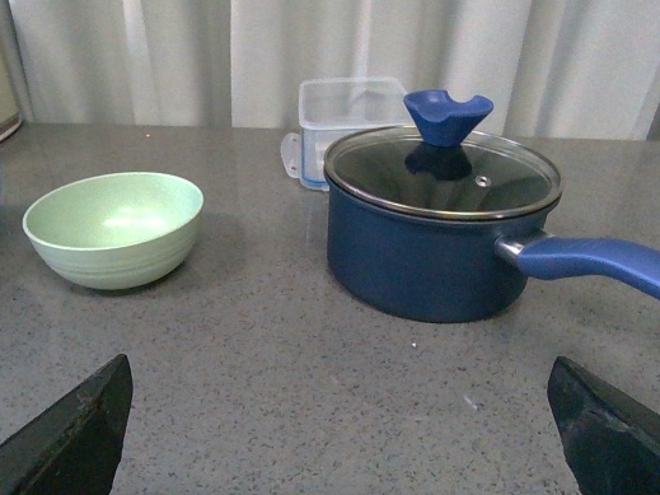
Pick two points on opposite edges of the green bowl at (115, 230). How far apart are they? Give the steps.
True size ≈ 11.3 cm
Opposite edges: (32, 243), (199, 219)
Size in the image = sqrt((199 - 32)^2 + (243 - 219)^2) = 169 px
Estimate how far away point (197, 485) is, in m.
0.243
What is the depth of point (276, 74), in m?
0.687
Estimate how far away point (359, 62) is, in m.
0.681
